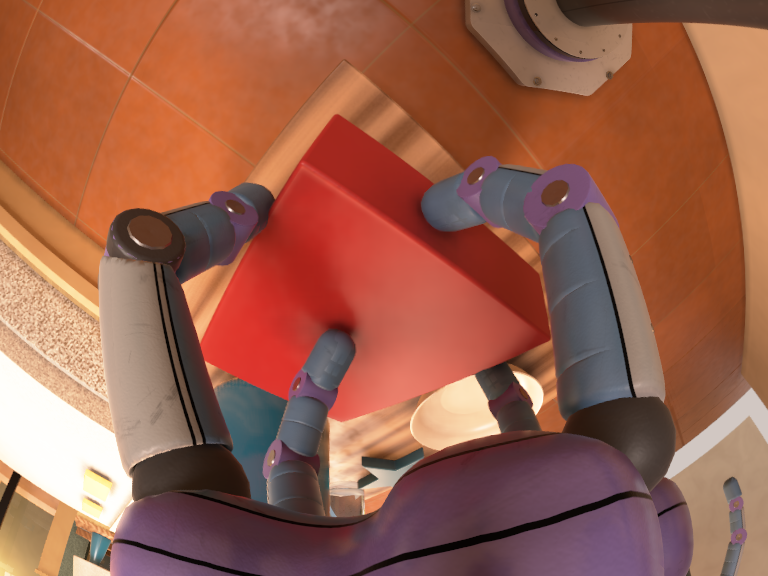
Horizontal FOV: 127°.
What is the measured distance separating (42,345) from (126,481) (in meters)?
0.62

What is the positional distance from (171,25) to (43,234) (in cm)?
78.7

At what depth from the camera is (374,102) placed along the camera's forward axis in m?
0.25

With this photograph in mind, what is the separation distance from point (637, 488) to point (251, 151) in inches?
38.49

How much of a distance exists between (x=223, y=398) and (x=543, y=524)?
0.39 meters

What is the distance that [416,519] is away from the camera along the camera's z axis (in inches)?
1.06

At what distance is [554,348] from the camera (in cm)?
6.6

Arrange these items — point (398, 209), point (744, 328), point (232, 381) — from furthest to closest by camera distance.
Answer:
point (744, 328), point (232, 381), point (398, 209)

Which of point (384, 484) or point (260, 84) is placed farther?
point (260, 84)

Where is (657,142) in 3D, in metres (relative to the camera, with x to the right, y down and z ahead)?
(0.925, -0.492, 0.844)

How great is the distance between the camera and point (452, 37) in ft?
2.29

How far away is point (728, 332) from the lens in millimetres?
1475

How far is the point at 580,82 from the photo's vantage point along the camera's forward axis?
718 mm

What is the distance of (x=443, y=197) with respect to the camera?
0.425ft

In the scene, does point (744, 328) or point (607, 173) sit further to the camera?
point (744, 328)

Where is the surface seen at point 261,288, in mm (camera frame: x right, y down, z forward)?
(-63, 0, 171)

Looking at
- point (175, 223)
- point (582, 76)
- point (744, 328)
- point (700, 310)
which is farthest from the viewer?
point (744, 328)

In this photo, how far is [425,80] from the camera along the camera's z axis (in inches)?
30.08

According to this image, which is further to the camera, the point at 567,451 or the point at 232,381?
the point at 232,381

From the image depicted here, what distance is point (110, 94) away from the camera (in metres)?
0.67

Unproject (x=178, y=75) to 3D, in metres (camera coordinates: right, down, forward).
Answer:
(-0.547, -0.566, 0.689)

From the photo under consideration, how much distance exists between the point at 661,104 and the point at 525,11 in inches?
24.82

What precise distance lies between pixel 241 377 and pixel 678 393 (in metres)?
2.78
